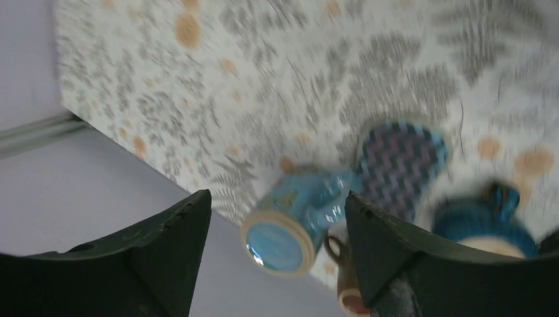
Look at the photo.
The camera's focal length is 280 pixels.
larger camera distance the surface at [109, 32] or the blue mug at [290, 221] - The surface at [109, 32].
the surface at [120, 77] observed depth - 44 cm.
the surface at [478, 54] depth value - 25 cm.
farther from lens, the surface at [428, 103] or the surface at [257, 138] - The surface at [257, 138].
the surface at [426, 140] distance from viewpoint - 28 cm.
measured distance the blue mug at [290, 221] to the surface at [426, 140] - 16 cm.
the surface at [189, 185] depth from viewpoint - 47 cm.
